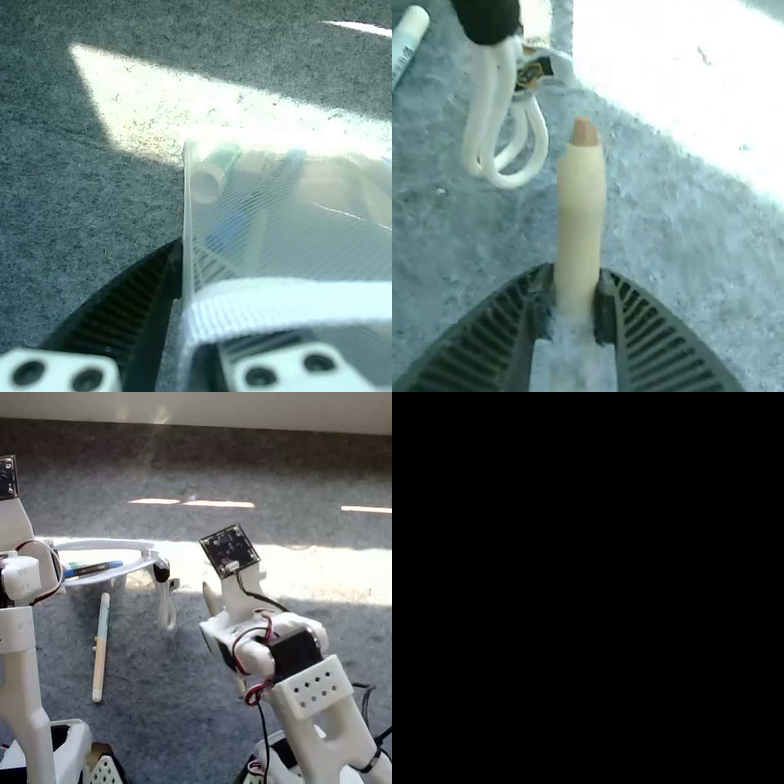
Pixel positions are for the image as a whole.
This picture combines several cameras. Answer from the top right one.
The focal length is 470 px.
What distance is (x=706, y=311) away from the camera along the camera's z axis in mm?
229

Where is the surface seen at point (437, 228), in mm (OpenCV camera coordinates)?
(-76, 16, 237)

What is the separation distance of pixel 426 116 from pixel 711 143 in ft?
0.48

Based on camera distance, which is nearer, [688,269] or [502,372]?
[502,372]

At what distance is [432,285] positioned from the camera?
0.23 meters

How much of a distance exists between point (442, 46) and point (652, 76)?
0.365 ft

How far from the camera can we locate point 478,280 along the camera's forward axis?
234 mm

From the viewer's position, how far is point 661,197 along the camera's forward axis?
0.24 meters

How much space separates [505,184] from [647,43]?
0.345 ft

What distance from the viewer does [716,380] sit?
0.09 m

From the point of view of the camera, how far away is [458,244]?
236 millimetres

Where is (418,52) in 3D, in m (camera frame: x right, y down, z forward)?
(-0.088, -0.075, 0.247)

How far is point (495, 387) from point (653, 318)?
0.04 metres

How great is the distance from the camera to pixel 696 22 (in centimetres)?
24.5

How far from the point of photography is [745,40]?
24.4cm

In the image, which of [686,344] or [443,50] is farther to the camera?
[443,50]

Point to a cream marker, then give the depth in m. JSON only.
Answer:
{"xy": [581, 201], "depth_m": 0.120}

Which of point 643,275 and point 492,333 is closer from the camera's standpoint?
point 492,333
